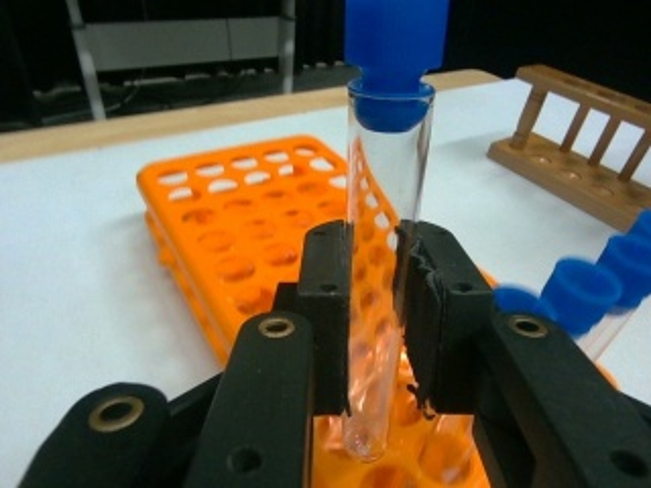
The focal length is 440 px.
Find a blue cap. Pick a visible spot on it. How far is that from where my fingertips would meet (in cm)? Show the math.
Where the fingertips would meet: pixel (371, 274), depth ≈ 11.4 cm
Blue cap: pixel (580, 291), depth ≈ 10.6 cm
Ahead = object depth - fingertip depth = 10.6 - 11.4 = -0.8 cm
Right of the fingertips ≈ 5.0 cm
Down from the fingertips ≈ 0.4 cm
Total distance = √(ahead² + right² + down²) = √((-0.8)² + 5.0² + 0.4²) = 5.1 cm
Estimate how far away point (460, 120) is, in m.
0.495
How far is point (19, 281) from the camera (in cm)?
24.5
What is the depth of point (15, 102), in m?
1.407
